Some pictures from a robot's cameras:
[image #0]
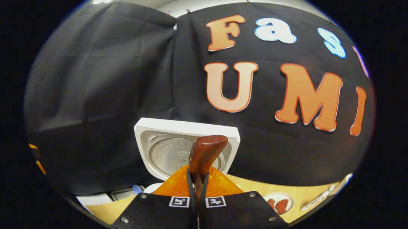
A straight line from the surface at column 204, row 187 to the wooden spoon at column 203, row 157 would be 0.032 m long.
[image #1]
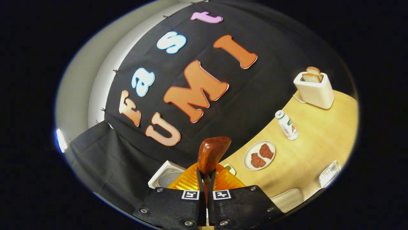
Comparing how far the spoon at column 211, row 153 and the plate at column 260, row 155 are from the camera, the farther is the plate.
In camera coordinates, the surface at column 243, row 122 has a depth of 0.696 m.
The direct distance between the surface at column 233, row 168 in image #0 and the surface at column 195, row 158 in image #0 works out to 0.707 m.
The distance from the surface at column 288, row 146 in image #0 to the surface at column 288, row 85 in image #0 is 0.350 m.
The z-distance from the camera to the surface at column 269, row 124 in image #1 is 0.611 m.
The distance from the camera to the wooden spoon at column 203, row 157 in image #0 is 0.088 m.
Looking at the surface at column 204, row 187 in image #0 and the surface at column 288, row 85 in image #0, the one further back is the surface at column 288, row 85 in image #0.
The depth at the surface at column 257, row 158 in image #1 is 0.484 m.
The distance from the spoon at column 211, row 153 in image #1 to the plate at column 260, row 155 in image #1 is 0.543 m.
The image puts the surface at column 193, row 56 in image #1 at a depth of 0.555 m.
